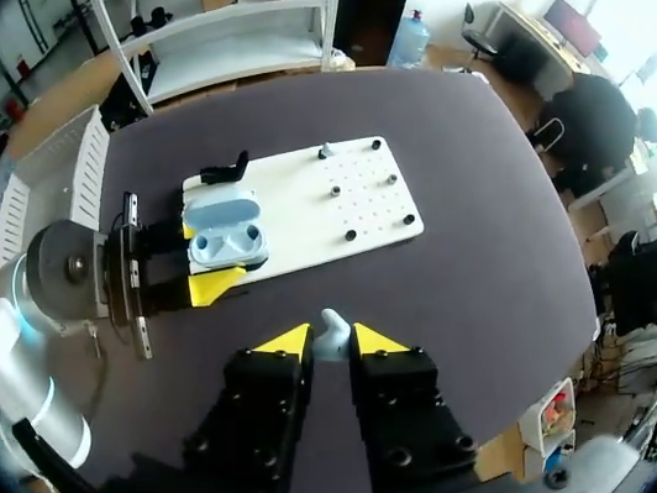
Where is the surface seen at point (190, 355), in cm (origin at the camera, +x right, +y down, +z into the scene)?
(-16.6, 13.2, 26.4)

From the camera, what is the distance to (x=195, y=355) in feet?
0.87

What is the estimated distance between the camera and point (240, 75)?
1.20m

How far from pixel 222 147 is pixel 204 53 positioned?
1.55 meters

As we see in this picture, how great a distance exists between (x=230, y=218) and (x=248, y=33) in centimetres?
190.7

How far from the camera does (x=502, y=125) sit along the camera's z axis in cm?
41.9

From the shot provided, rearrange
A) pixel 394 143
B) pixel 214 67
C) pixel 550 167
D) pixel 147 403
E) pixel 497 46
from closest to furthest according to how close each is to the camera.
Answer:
pixel 147 403
pixel 394 143
pixel 214 67
pixel 550 167
pixel 497 46

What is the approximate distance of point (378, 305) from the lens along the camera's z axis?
30.0cm

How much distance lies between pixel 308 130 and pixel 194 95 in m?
1.39

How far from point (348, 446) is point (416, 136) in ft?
1.50

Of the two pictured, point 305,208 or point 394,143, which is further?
point 394,143

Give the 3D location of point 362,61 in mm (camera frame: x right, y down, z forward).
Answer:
(217, -1244, 1425)

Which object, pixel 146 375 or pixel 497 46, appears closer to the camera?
pixel 146 375

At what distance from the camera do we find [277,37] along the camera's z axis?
1290 millimetres

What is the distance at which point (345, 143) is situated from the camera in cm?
35.2

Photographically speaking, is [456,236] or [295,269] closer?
[295,269]

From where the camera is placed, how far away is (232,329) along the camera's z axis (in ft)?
0.91

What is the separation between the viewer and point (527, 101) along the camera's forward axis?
1.59m

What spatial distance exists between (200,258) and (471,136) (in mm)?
467

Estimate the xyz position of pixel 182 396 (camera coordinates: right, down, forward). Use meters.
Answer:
(-0.182, 0.186, 0.247)

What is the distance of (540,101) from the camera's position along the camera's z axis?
162.9 cm

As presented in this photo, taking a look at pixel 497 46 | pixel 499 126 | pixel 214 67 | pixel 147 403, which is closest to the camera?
pixel 147 403

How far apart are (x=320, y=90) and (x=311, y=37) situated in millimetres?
1436
